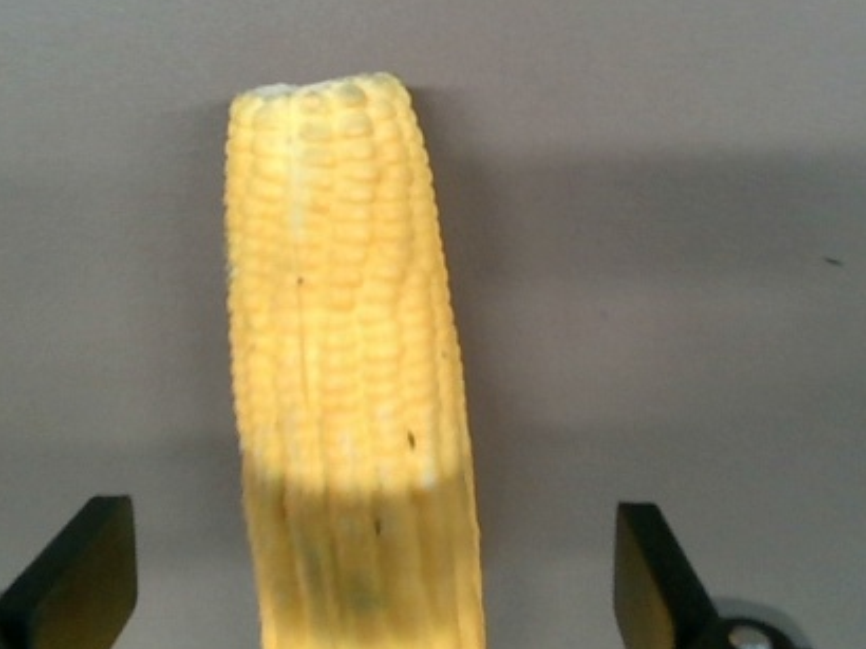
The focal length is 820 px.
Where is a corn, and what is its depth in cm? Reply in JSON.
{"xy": [343, 345], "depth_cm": 15.3}
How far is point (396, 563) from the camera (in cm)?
16.3
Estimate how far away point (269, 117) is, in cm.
15.1
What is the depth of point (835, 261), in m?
0.194
